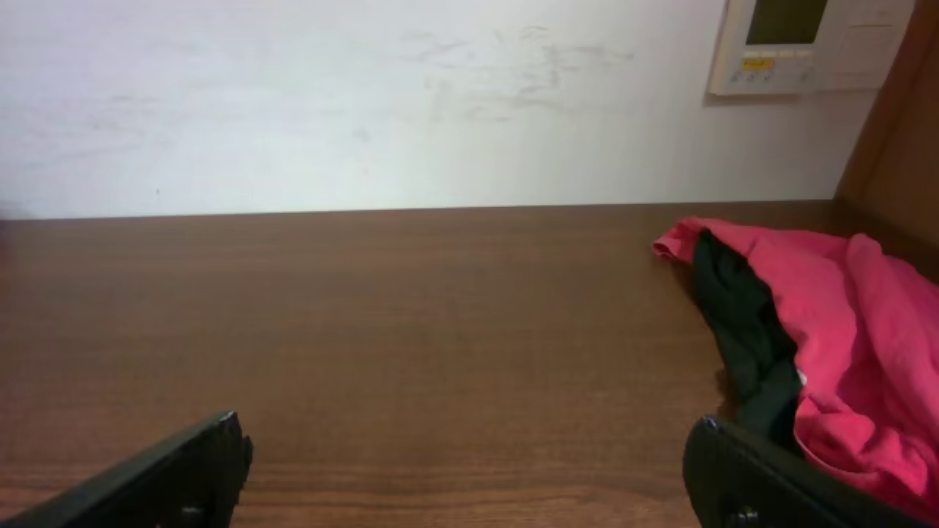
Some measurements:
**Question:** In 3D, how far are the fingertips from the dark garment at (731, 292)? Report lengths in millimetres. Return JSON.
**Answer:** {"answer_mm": 375}

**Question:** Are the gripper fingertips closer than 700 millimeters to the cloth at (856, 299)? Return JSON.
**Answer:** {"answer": true}

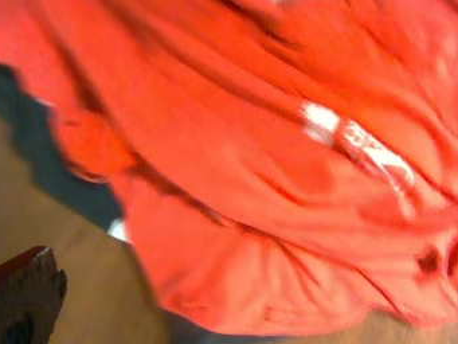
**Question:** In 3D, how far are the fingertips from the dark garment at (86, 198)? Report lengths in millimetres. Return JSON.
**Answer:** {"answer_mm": 233}

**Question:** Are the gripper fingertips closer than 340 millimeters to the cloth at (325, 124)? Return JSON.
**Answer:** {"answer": true}

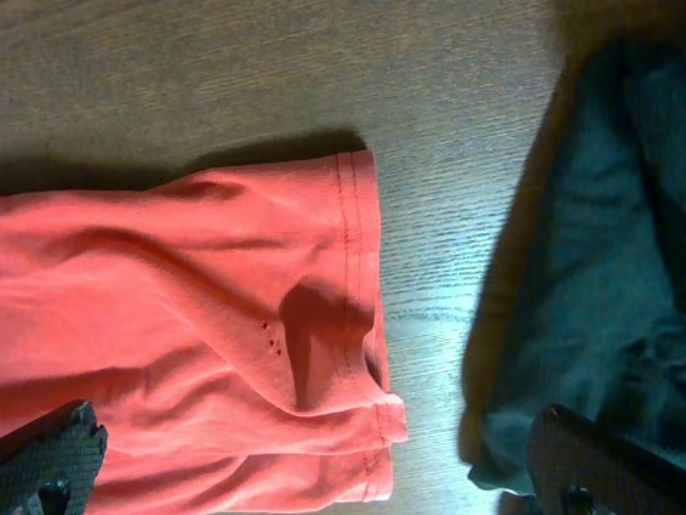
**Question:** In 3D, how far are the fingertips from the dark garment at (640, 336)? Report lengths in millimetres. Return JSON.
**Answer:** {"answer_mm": 189}

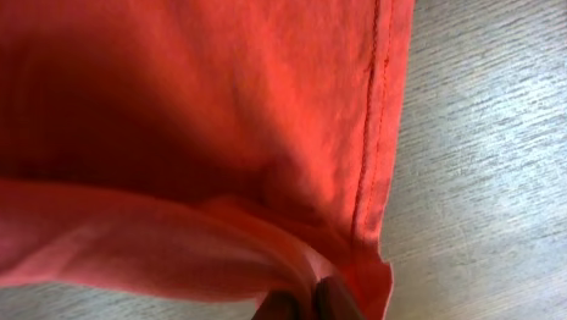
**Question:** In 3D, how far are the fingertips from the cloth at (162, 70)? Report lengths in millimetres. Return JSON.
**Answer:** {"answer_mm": 105}

